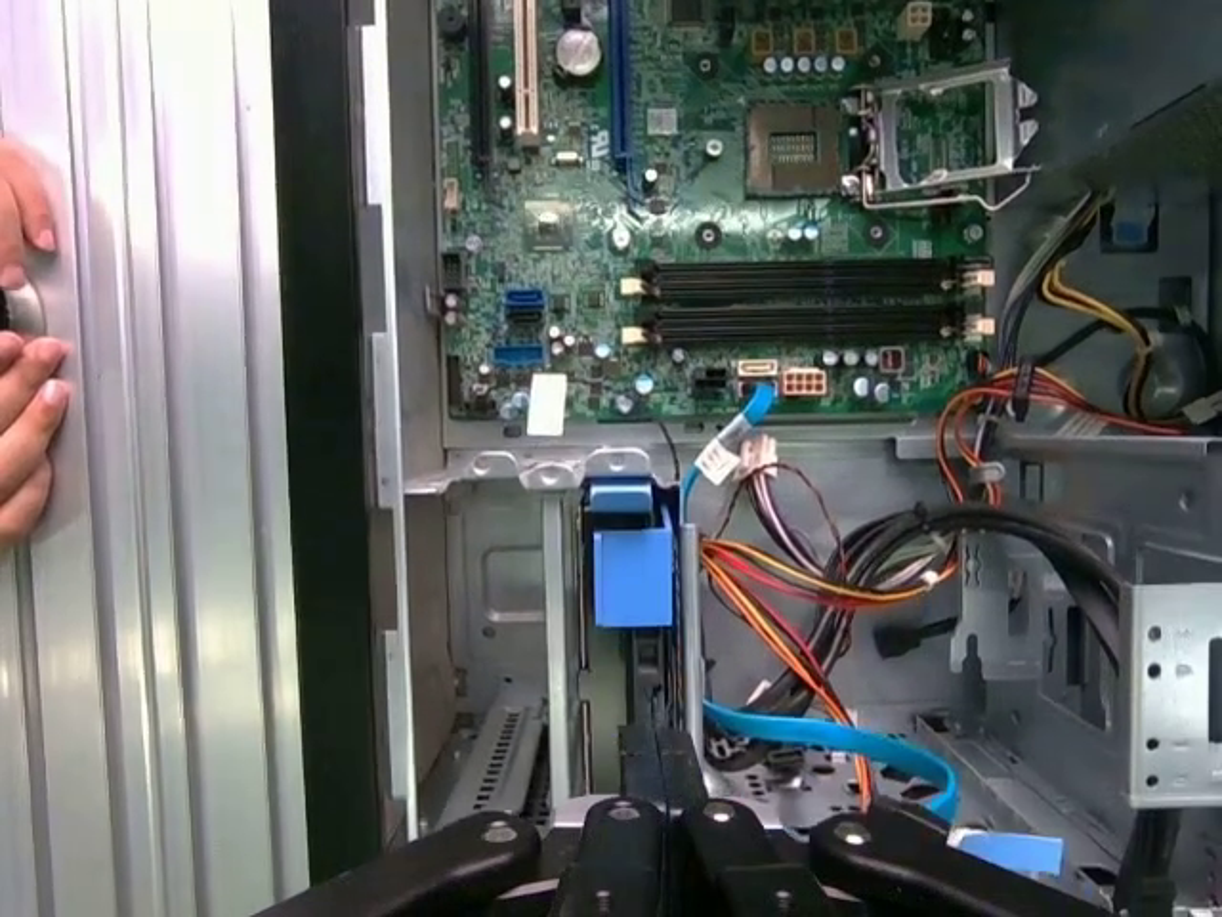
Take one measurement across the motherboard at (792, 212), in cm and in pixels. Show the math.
True span ~ 24.5 cm
Edges: (440, 212), (986, 212)
Apparent span = 986 - 440 = 546 px
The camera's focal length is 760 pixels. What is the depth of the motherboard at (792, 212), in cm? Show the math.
Depth = focal length * true span / apparent span = 760 * 24.5 / 546 = 34.1 cm
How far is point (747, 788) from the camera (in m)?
0.30
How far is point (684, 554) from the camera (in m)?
0.21
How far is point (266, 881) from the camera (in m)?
0.38
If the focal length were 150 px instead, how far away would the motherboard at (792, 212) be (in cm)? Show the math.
Depth = focal length * true span / apparent span = 150 * 24.5 / 546 = 6.7 cm
